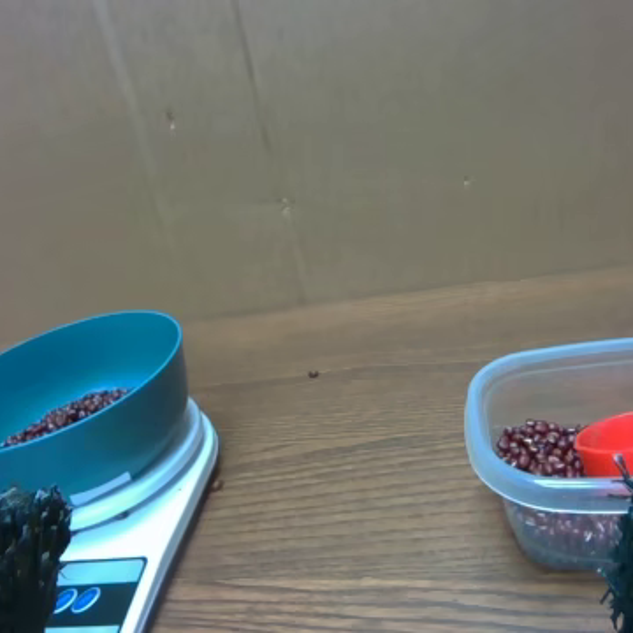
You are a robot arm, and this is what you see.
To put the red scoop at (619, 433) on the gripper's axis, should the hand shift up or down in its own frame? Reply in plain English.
To aim directly at the red scoop at (619, 433), the end effector must shift, in its own frame, down.
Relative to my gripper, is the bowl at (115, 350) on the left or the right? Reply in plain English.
With the gripper as reference, the bowl at (115, 350) sits to the left.
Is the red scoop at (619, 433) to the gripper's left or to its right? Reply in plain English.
To grasp the red scoop at (619, 433), the jaws have to slide right.
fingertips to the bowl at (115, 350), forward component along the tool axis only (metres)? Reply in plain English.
Depth-wise, along the approach, the bowl at (115, 350) lies in front of the fingers by 0.325 metres.
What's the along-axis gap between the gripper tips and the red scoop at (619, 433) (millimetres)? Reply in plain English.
Only counting the approach direction, the red scoop at (619, 433) is forward of the fingertip plane by 172 millimetres.
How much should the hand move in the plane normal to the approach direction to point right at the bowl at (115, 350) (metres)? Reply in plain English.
The alignment correction needed for the bowl at (115, 350) in gripper coordinates is 0.186 metres left and 0.142 metres down.
